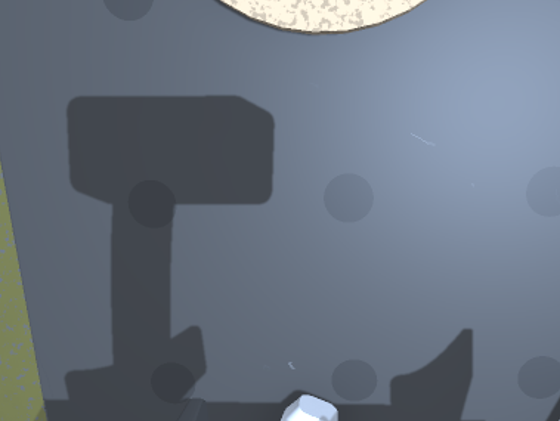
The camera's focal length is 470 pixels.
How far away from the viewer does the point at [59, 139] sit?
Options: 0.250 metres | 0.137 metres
0.137 metres
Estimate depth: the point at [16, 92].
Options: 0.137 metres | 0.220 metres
0.137 metres
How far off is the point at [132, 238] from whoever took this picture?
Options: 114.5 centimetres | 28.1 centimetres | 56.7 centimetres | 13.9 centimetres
13.9 centimetres
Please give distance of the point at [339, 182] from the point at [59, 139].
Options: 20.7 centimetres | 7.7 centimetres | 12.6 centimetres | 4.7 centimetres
7.7 centimetres
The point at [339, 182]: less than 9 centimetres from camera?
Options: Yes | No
No
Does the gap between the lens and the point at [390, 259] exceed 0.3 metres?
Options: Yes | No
No
